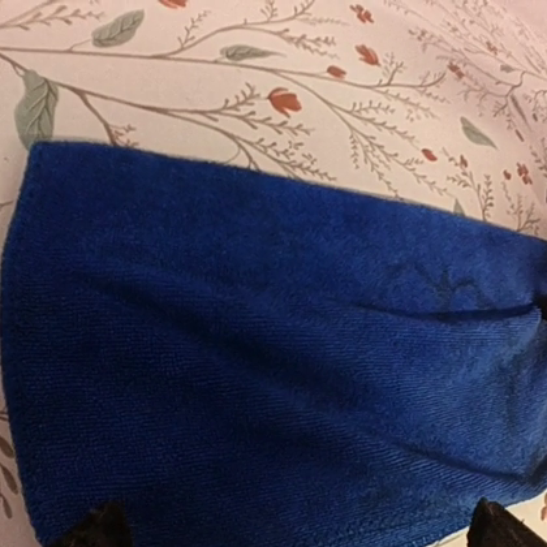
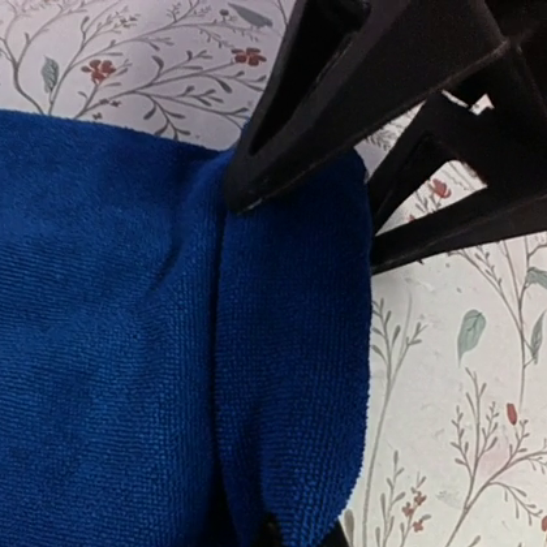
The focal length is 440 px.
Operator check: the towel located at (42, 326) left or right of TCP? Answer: left
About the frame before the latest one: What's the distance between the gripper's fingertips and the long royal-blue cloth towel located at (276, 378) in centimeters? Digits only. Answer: 5
